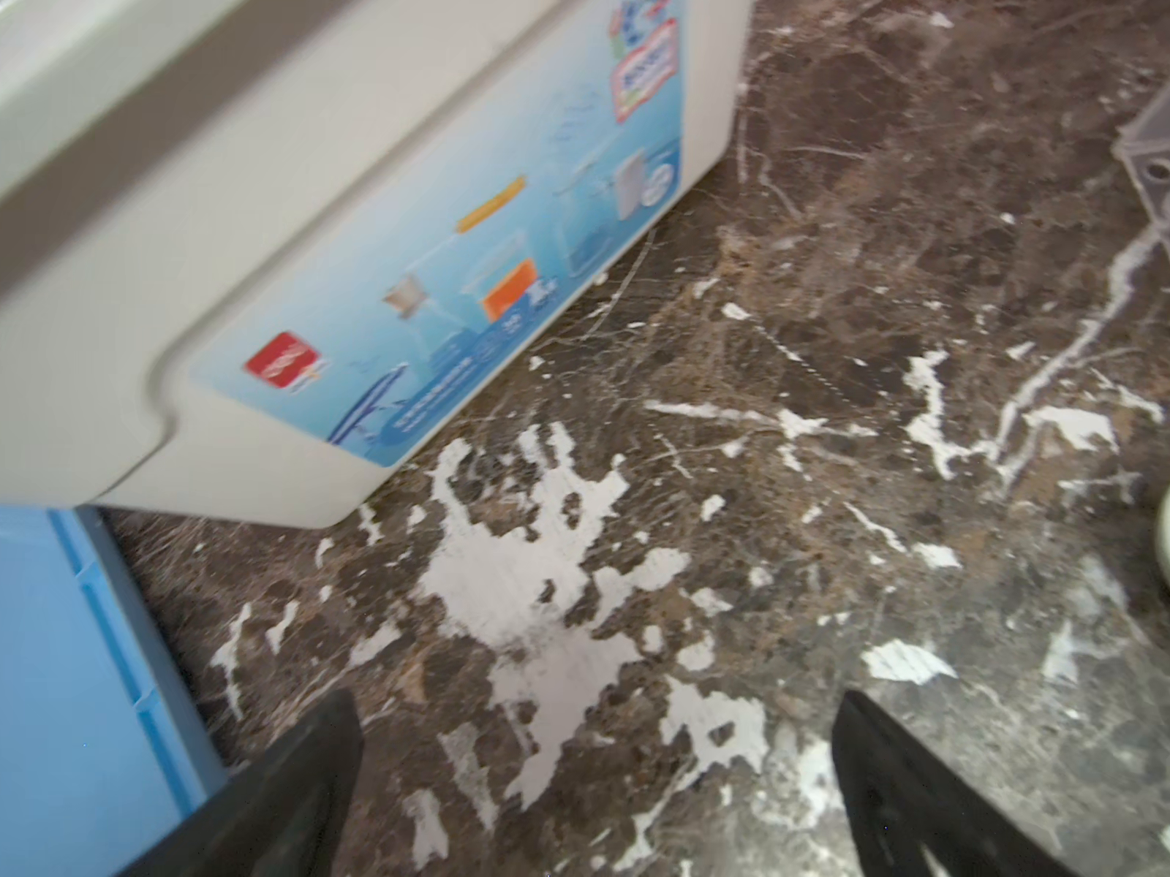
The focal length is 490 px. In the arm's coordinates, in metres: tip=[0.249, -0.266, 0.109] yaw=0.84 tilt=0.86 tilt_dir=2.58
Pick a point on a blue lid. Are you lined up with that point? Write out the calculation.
Blue lid: pixel (22, 645)
Going straight down, the gripper lands at: (636, 683)
Gap right in the picture ≈ -0.299 m
Gap up in the picture ≈ 0.014 m
Picture right, in the arm's axes = (cos(yaw), sin(yaw)) = (cos(0.84), sin(0.84)) = (0.667, 0.745)
Picture up, in the arm's axes = (-sin(yaw), cos(yaw)) = (-0.745, 0.667)
Move = gap right · picture right + gap up · picture up = -0.299 · (0.667, 0.745) + 0.014 · (-0.745, 0.667) = (-0.210, -0.213) m
New position = tip + move = (0.249, -0.266) + (-0.210, -0.213) = (0.039, -0.479) m
Length of the move = √((-0.210)² + (-0.213)²) = 0.299 m
Lined up (within 0.02 m)? 0.299 ≥ 0.02, so no
